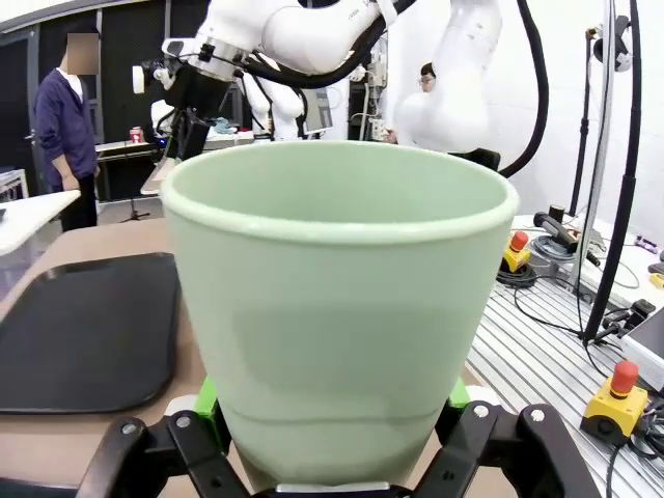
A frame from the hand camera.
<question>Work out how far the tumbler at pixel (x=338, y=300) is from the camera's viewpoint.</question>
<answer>I'd say 6.0 cm.</answer>
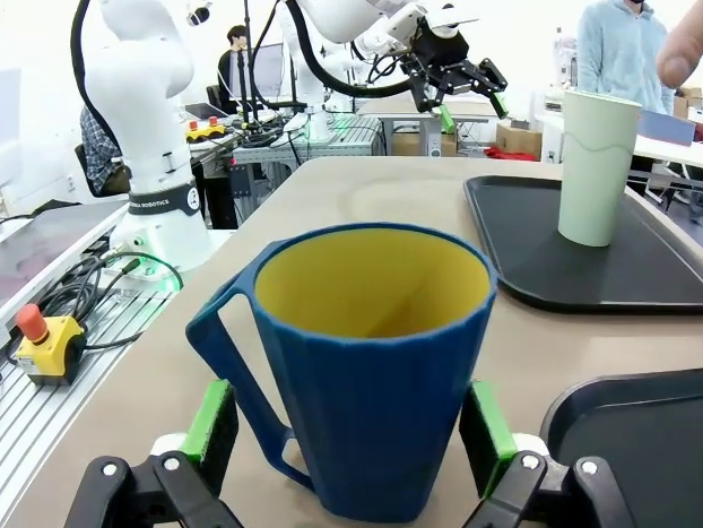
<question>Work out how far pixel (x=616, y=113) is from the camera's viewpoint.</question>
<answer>I'd say 31.3 cm.</answer>
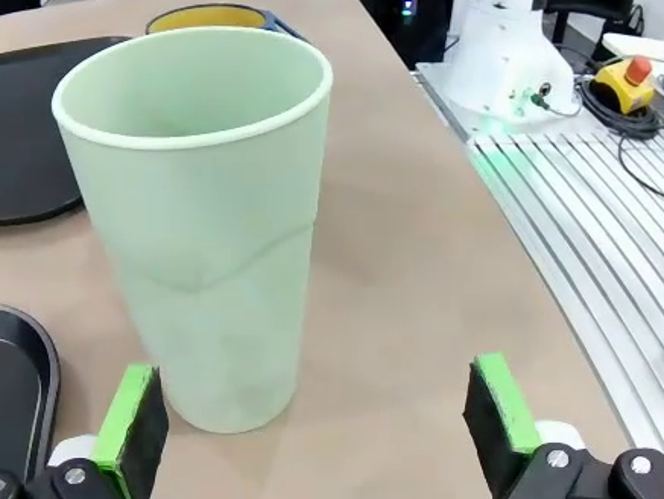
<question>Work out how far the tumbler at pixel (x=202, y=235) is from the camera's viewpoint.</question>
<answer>I'd say 14.8 cm.</answer>
